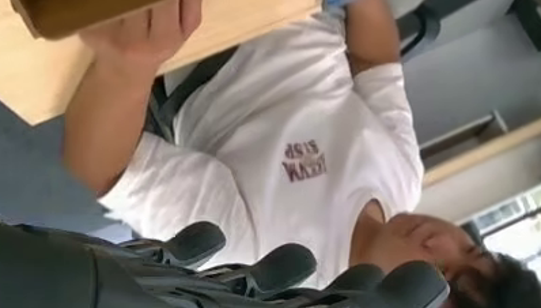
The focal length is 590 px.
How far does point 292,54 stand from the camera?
96.1cm

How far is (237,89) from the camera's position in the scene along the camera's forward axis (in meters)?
0.94

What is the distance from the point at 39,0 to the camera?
0.32 metres

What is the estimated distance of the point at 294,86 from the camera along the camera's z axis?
37.87 inches

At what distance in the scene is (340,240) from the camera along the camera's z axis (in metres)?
0.94

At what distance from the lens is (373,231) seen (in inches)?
35.98

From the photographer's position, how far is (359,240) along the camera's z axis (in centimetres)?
92.8

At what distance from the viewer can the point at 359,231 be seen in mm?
942

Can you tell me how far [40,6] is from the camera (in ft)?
1.04
